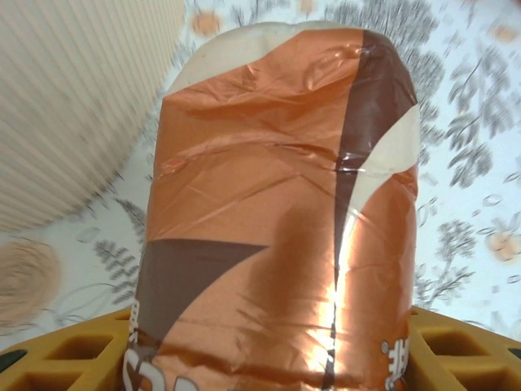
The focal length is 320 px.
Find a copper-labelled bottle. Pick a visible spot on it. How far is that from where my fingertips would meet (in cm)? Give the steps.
Where the fingertips would meet: pixel (263, 315), depth ≈ 9.3 cm
Copper-labelled bottle: pixel (277, 204), depth ≈ 5.6 cm
Ahead = object depth - fingertip depth = 5.6 - 9.3 = -3.7 cm
Right of the fingertips ≈ 0.2 cm
Down from the fingertips ≈ -3.3 cm
Straight-line distance = √(ahead² + right² + down²) = √((-3.7)² + 0.2² + (-3.3)²) = 5.0 cm
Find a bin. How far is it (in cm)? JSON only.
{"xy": [74, 98], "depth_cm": 11.0}
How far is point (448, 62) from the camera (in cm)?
19.5
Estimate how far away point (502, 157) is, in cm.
17.0
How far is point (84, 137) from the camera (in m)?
0.12
